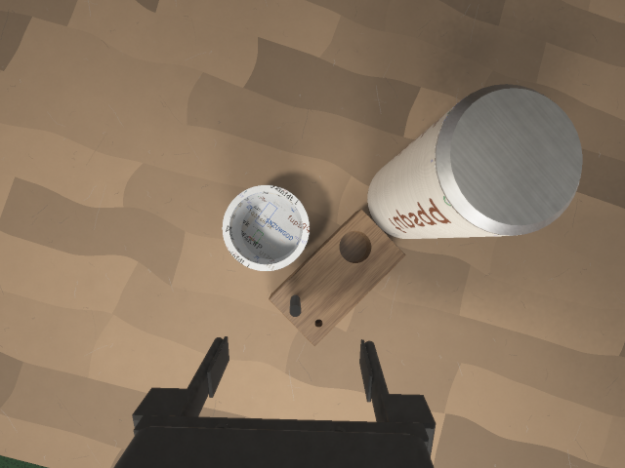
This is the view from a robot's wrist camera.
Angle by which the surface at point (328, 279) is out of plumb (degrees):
90
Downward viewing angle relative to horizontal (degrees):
86
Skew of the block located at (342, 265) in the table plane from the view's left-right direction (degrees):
44
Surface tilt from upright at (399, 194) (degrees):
0
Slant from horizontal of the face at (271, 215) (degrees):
0
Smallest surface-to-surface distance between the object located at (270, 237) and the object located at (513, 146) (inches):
2
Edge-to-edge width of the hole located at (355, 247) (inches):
1
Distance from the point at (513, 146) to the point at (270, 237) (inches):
6
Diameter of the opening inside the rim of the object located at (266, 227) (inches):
2
